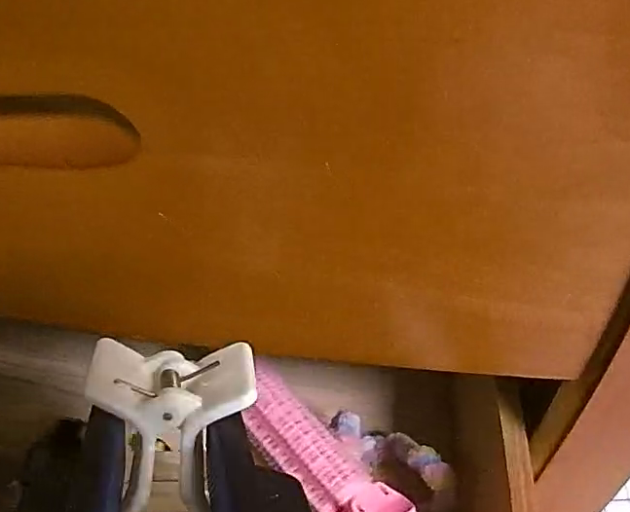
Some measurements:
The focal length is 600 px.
How much distance separates the camera from the surface at <101, 9> in metres?

0.121

How much distance separates the camera from the surface at <498, 201> in metres?

0.148

How much distance separates the camera from the surface at <390, 60> in metres?

0.127

How much distance separates the camera from the surface at <466, 365> in metres?

0.184

How much distance separates the camera from the surface at <440, 52> in metres?

0.125

How much distance separates the camera from the surface at <195, 95> in metres?

0.134

How long would a straight line from the surface at <390, 60> to the surface at <440, 52> be in metres?

0.011

The surface at <114, 403> from the surface at <498, 201>, distance in metres?

0.103

